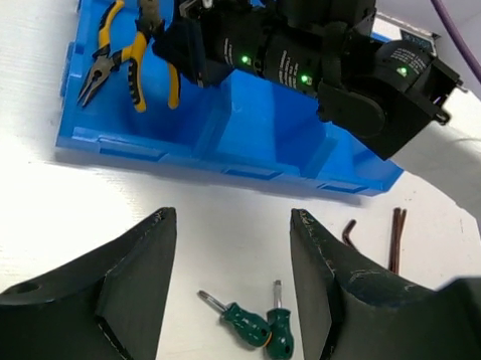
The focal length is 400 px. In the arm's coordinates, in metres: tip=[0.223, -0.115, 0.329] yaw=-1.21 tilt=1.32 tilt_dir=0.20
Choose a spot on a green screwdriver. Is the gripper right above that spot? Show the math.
Green screwdriver: at (279, 349)
Going straight down, the gripper lands at: (79, 290)
Offset right in the image ≈ 0.224 m
Offset up in the image ≈ -0.057 m
Image right, in the arm's axes = (cos(yaw), sin(yaw)) = (cos(-1.21), sin(-1.21)) = (0.353, -0.936)
Image up, in the arm's axes = (-sin(yaw), cos(yaw)) = (0.936, 0.353)
Move = offset right × image right + offset up × image up = 0.224 × (0.353, -0.936) + (-0.057) × (0.936, 0.353) = (0.026, -0.230) m
New position = tip + move = (0.223, -0.115) + (0.026, -0.230) = (0.249, -0.345) m
Distance to move = √(0.026² + (-0.230)²) = 0.231 m
Lined up (within 0.02 m)? 0.231 ≥ 0.02, so no
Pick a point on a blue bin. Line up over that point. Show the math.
Blue bin: at (248, 128)
Going straight down, the gripper lands at: (79, 290)
Offset right in the image ≈ 0.190 m
Offset up in the image ≈ 0.234 m
Image right, in the arm's axes = (cos(yaw), sin(yaw)) = (cos(-1.21), sin(-1.21)) = (0.353, -0.936)
Image up, in the arm's axes = (-sin(yaw), cos(yaw)) = (0.936, 0.353)
Move = offset right × image right + offset up × image up = 0.190 × (0.353, -0.936) + 0.234 × (0.936, 0.353) = (0.286, -0.095) m
New position = tip + move = (0.223, -0.115) + (0.286, -0.095) = (0.509, -0.210) m
Distance to move = √(0.286² + (-0.095)²) = 0.301 m
Lined up before moving (within 0.02 m)? 0.301 ≥ 0.02, so no
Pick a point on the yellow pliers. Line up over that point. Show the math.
Yellow pliers: at (149, 23)
Going straight down, the gripper lands at: (79, 290)
Offset right in the image ≈ 0.008 m
Offset up in the image ≈ 0.256 m
Image right, in the arm's axes = (cos(yaw), sin(yaw)) = (cos(-1.21), sin(-1.21)) = (0.353, -0.936)
Image up, in the arm's axes = (-sin(yaw), cos(yaw)) = (0.936, 0.353)
Move = offset right × image right + offset up × image up = 0.008 × (0.353, -0.936) + 0.256 × (0.936, 0.353) = (0.242, 0.083) m
New position = tip + move = (0.223, -0.115) + (0.242, 0.083) = (0.465, -0.032) m
Distance to move = √(0.242² + 0.083²) = 0.256 m
Lined up before moving (within 0.02 m)? 0.256 ≥ 0.02, so no
